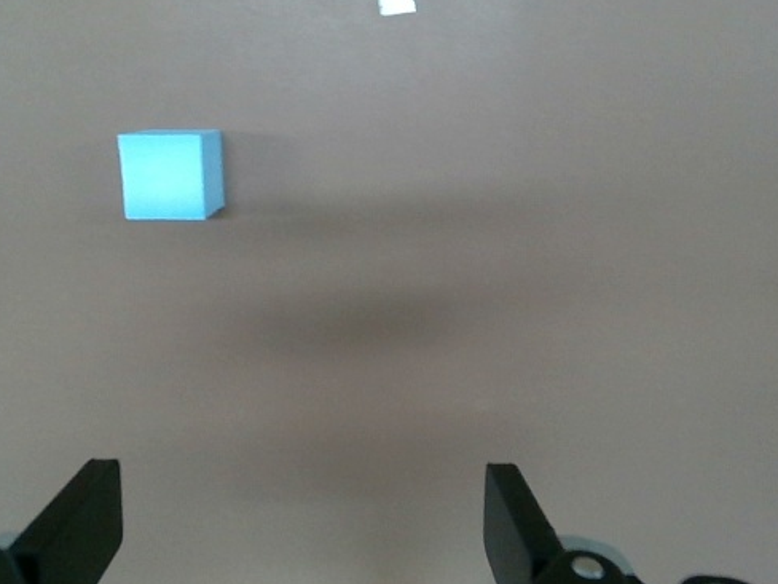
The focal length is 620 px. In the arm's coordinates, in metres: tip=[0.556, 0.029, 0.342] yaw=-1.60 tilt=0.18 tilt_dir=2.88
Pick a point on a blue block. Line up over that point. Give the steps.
Blue block: at (171, 169)
Where the gripper would land: (348, 206)
Error right in the image ≈ -0.122 m
Error up in the image ≈ 0.041 m
Image right, in the arm's axes = (cos(yaw), sin(yaw)) = (cos(-1.60), sin(-1.60)) = (-0.029, -1.000)
Image up, in the arm's axes = (-sin(yaw), cos(yaw)) = (1.000, -0.029)
Move = error right · image right + error up · image up = -0.122 · (-0.029, -1.000) + 0.041 · (1.000, -0.029) = (0.045, 0.121) m
Target = tip + move = (0.556, 0.029) + (0.045, 0.121) = (0.601, 0.150) m
Length of the move = √(0.045² + 0.121²) = 0.129 m
Lined up already (within 0.02 m)? 0.129 ≥ 0.02, so no
